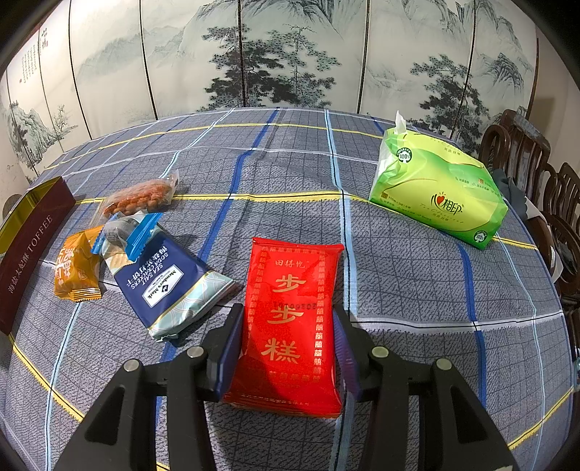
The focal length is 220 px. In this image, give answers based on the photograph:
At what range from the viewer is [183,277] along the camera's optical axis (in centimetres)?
12.3

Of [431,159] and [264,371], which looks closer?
[264,371]

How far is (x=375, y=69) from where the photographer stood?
0.632 meters

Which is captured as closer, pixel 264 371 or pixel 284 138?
pixel 264 371

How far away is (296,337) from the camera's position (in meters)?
0.103

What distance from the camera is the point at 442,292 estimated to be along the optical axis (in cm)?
13.1

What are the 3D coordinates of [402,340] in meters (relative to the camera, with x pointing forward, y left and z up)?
(0.113, -0.070, -0.054)

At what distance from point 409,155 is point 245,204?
0.151m

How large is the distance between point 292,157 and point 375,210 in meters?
0.130

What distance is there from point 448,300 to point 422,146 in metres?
0.131

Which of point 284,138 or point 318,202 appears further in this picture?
point 284,138

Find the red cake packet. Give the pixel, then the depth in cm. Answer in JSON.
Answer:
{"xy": [290, 319], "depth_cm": 11.0}

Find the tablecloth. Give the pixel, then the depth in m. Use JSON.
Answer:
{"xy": [398, 275], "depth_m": 0.142}

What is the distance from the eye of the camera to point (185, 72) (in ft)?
2.156

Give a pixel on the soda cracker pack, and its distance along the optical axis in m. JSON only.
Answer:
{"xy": [170, 283], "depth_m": 0.121}

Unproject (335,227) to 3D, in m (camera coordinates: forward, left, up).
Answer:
(0.172, -0.039, 0.018)

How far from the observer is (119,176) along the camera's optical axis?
0.800 feet

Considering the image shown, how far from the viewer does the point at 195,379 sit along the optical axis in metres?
0.063

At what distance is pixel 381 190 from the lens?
175 millimetres

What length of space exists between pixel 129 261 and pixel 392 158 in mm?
223
